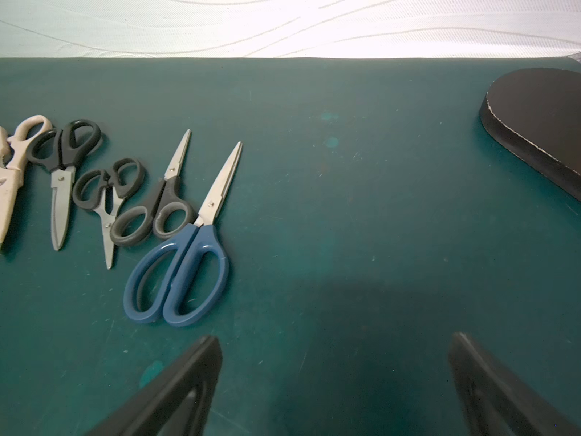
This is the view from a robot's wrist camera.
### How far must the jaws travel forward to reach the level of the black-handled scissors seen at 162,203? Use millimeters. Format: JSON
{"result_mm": 136}

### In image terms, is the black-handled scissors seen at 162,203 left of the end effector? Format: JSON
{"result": true}

